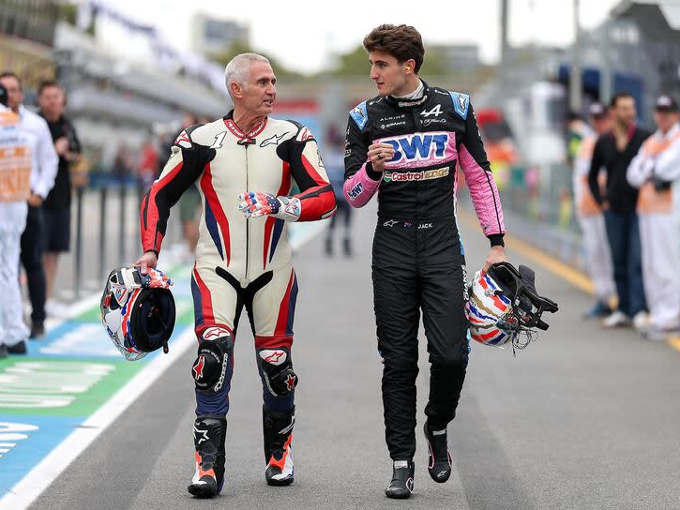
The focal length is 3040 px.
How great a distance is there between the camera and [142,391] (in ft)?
60.5

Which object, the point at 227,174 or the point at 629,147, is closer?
the point at 227,174

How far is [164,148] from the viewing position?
40562 mm

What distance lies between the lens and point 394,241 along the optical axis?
12.7 m

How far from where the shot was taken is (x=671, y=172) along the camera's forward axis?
23.9 metres

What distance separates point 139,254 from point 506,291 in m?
27.8

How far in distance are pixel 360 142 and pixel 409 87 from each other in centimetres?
35

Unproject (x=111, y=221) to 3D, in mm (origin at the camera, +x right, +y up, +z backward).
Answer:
(-4934, 718, -65499)

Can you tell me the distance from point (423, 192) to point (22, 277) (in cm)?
1896

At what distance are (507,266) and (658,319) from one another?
12.0 metres

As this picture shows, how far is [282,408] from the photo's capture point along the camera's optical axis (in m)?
13.3

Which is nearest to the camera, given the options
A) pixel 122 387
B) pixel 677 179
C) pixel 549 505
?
pixel 549 505

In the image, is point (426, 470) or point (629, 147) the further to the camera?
point (629, 147)

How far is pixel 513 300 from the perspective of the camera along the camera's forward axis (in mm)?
12500

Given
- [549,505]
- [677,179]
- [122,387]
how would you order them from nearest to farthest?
[549,505] → [122,387] → [677,179]

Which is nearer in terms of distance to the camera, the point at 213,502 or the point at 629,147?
the point at 213,502

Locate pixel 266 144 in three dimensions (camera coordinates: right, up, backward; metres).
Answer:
(-0.31, 0.47, -12.82)

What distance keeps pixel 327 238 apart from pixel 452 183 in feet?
108

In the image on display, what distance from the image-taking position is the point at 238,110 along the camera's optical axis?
1284 cm

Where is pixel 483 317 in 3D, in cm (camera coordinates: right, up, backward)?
(60, -26, -1263)

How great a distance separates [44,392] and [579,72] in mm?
38385

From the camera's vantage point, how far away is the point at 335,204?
1288cm

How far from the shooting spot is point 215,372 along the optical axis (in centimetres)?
1256
